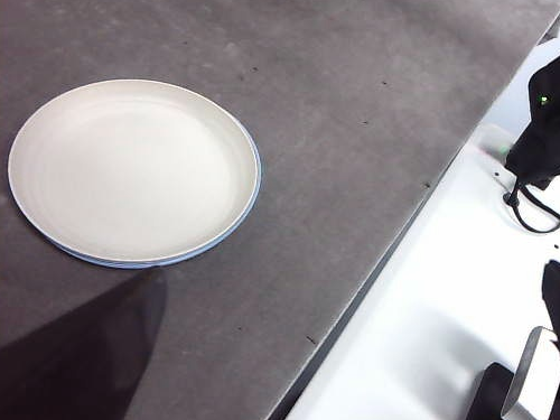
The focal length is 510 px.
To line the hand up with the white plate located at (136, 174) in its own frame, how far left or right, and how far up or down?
8 in to the left / 5 in down.
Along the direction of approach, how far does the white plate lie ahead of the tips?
About 13 in.
